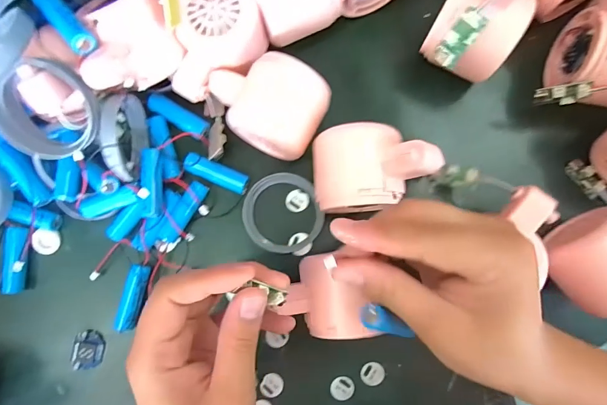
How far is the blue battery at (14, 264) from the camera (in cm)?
27.4
